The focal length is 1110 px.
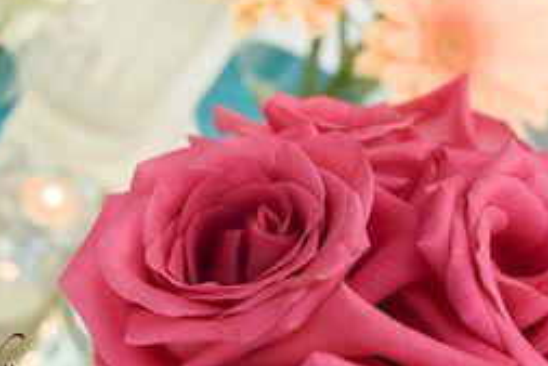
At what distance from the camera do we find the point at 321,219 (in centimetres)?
34

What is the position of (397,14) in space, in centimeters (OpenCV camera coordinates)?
(6, -8, 54)

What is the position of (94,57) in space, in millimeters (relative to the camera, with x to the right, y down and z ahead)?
(-143, -99, 891)

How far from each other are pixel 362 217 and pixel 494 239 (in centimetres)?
6

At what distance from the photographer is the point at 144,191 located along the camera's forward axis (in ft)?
1.18

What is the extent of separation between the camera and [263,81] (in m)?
0.74

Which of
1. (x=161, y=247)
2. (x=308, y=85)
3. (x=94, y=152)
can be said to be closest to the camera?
(x=161, y=247)

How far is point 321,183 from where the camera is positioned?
0.35 m

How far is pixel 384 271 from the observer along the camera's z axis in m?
0.35

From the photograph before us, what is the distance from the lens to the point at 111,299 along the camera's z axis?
1.14 ft

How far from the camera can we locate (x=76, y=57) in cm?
89

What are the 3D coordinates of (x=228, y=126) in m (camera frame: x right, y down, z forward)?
(-0.02, -0.02, 0.43)

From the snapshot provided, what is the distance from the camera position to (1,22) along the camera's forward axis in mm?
532

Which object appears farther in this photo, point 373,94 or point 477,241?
point 373,94

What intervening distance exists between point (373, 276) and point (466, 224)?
0.03 meters

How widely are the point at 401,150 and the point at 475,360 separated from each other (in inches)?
3.8

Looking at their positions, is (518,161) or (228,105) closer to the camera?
(518,161)

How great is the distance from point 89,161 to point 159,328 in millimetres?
582

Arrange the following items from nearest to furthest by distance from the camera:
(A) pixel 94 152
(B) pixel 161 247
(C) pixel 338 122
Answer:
(B) pixel 161 247 < (C) pixel 338 122 < (A) pixel 94 152

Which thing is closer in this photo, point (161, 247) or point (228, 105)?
point (161, 247)

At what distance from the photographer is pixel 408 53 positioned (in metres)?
0.55

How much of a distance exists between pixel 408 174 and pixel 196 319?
0.11 meters
